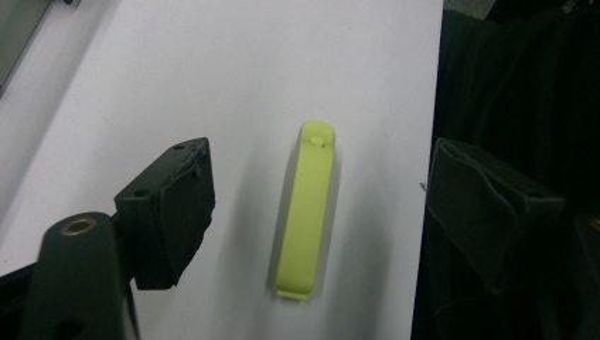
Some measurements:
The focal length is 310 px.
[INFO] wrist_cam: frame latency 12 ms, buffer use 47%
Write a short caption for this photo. A gripper hovers over a slim yellow-green plastic piece on a white surface.
Depth of the slim yellow-green plastic clip near (x=306, y=210) from the viewer? In centimeters, please. Roughly is fine. 12
In three-dimensional space, how far apart are the point at (x=371, y=189) and the slim yellow-green plastic clip near (x=306, y=210)? In centimeters, please. Roughly is fine. 3
Work out how far the point at (x=81, y=177) is from the camera's viewpoint. In centimeters, please. Roughly is fine. 12
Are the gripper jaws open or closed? The gripper jaws are open.
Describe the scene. A slim plastic item lies on a plain white surface, between the two dark jaws of a gripper. The area to the right of the surface is dark, and part of a grey object shows in the top left corner.
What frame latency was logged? The logged frame latency was 12 ms.
